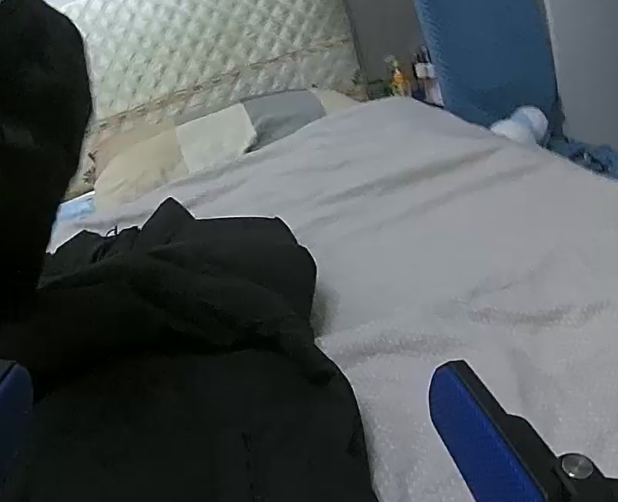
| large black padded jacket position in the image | <173, 413> |
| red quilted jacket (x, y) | Not in this picture |
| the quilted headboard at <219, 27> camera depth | 110.6 cm |
